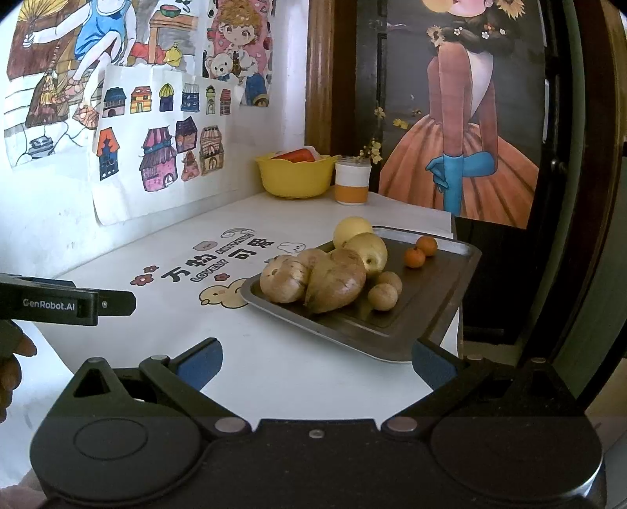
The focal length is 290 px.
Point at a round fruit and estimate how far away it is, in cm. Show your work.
Pixel: (384, 296)
Edge pixels: (372, 305), (395, 288)
Apparent size = sqrt((395 - 372)**2 + (305 - 288)**2) = 29 px
Physical size ~ 2.7 cm
Depth = focal length * physical size / apparent size = 290 * 2.7 / 29 = 27.0 cm
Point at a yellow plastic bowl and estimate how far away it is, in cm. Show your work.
Pixel: (284, 179)
Edge pixels: (261, 175), (331, 178)
Apparent size = sqrt((331 - 261)**2 + (178 - 175)**2) = 70 px
Physical size ~ 16.4 cm
Depth = focal length * physical size / apparent size = 290 * 16.4 / 70 = 67.9 cm
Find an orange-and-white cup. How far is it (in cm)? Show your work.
Pixel: (351, 174)
Edge pixels: (335, 181), (369, 182)
Apparent size = sqrt((369 - 335)**2 + (182 - 181)**2) = 34 px
Physical size ~ 7.7 cm
Depth = focal length * physical size / apparent size = 290 * 7.7 / 34 = 65.7 cm
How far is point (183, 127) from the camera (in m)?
0.446
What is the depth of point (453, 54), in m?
0.697
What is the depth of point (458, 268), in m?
0.363
